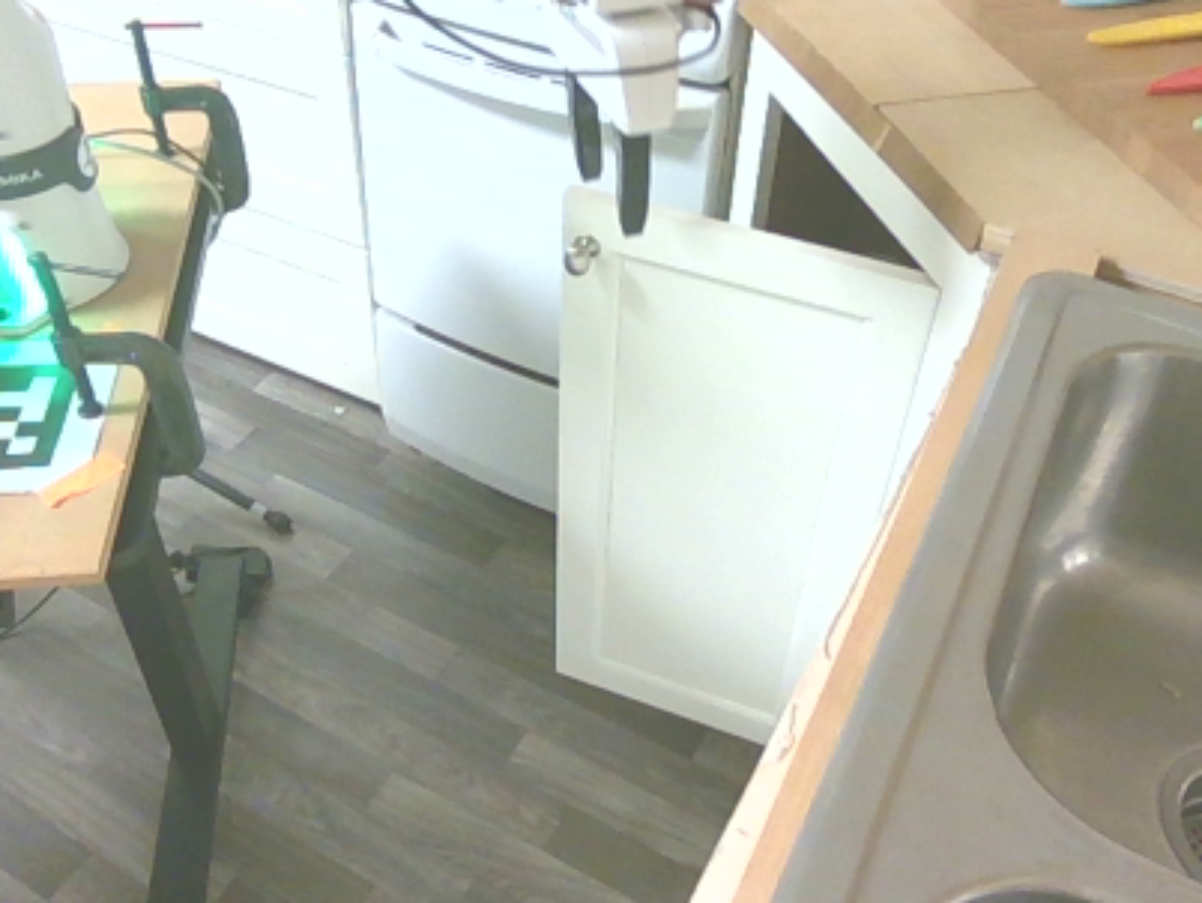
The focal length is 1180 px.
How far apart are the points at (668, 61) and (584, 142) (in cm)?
17.6
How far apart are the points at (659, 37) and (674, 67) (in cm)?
2.2
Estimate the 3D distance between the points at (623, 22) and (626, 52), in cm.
1.9
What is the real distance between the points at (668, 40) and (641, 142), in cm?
9.1
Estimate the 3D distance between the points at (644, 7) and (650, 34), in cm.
2.0
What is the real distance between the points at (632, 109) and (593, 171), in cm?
17.7
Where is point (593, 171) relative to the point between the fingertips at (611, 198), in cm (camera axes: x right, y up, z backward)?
-1.4, 2.4, -3.0
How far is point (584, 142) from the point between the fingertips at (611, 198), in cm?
5.2
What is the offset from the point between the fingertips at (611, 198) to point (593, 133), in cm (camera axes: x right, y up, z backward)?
-1.4, 5.3, -1.3
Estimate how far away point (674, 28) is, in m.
0.755
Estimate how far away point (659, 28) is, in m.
0.752
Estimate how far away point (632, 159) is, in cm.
83.3
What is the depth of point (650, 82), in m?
0.761
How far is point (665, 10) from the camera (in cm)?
75.6
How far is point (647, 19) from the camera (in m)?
0.751
